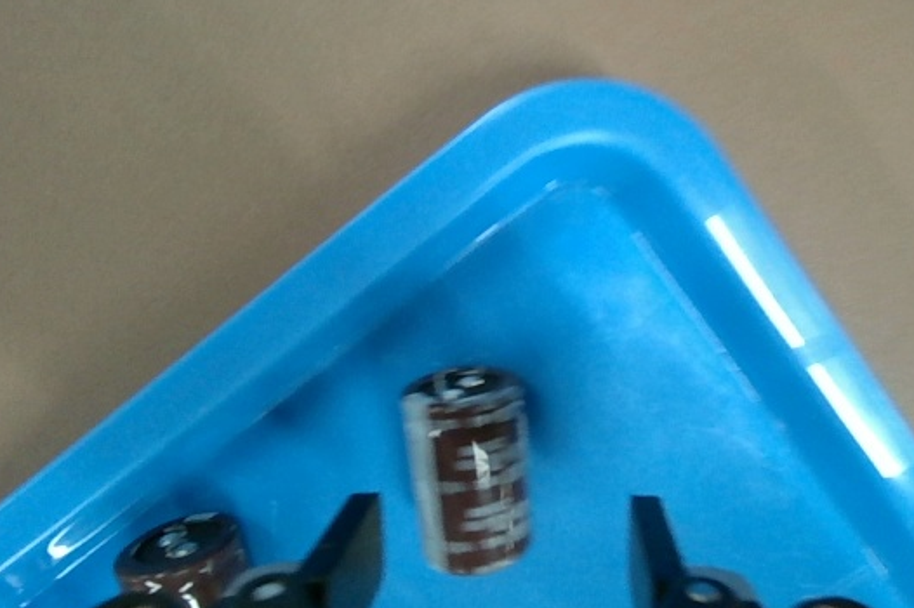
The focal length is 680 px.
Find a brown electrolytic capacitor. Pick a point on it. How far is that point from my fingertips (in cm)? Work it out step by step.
Where the fingertips would meet: at (503, 550), depth: about 16.4 cm
Brown electrolytic capacitor: at (471, 469), depth: about 17.1 cm
Forward = object depth - fingertip depth = 17.1 - 16.4 = 0.7 cm
Right of the fingertips: about -0.9 cm
Down from the fingertips: about -1.8 cm
Total distance = sqrt(forward^2 + right^2 + down^2) = sqrt(0.7^2 + (-0.9)^2 + (-1.8)^2) = 2.1 cm
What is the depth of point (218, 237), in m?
0.176
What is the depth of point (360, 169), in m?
0.174
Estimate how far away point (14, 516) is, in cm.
15.5
